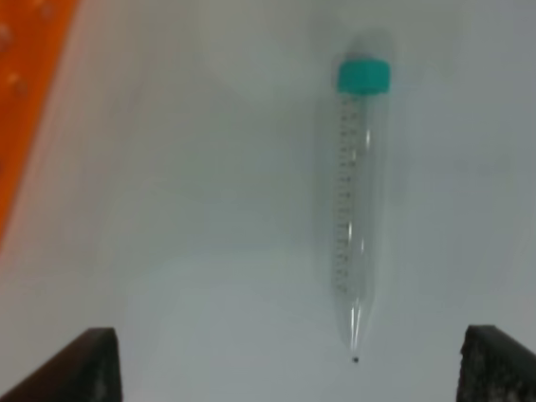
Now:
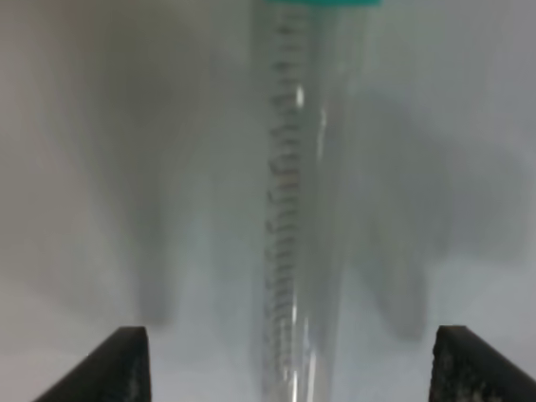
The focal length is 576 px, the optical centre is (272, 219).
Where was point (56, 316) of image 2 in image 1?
[186, 236]
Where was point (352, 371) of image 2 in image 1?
[341, 280]
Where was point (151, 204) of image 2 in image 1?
[240, 179]
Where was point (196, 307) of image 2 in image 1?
[258, 236]
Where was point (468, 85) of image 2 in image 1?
[399, 125]
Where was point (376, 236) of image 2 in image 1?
[354, 201]
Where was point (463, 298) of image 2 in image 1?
[402, 238]
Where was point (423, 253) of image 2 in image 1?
[379, 211]
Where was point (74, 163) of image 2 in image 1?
[206, 157]
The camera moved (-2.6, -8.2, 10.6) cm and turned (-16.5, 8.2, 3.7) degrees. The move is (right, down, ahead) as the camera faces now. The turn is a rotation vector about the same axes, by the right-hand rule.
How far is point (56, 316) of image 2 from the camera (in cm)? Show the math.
In image 1: (186, 236)
Lens distortion: small
With the camera's turn undone = (186, 236) rotated by (16.5, -8.2, -3.7) degrees = (90, 73)
Disparity in y = 73 - 316 = -243 px
Pixels from centre = 73 - 219 = -146 px
Depth = (focal length * move down - pixels from centre * move ahead) / disparity = (576 * (-8.2) - (-146) * 10.6) / (-243) = (-4723.2 - (-1547.6)) / (-243) = -3175.6 / (-243) = 13.1 cm
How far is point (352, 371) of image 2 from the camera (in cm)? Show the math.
In image 1: (341, 280)
Lens distortion: small
With the camera's turn undone = (341, 280) rotated by (16.5, -8.2, -3.7) degrees = (256, 111)
Disparity in y = 111 - 371 = -260 px
Pixels from centre = 111 - 219 = -108 px
Depth = (focal length * move down - pixels from centre * move ahead) / disparity = (576 * (-8.2) - (-108) * 10.6) / (-260) = (-4723.2 - (-1144.8)) / (-260) = -3578.4 / (-260) = 13.8 cm
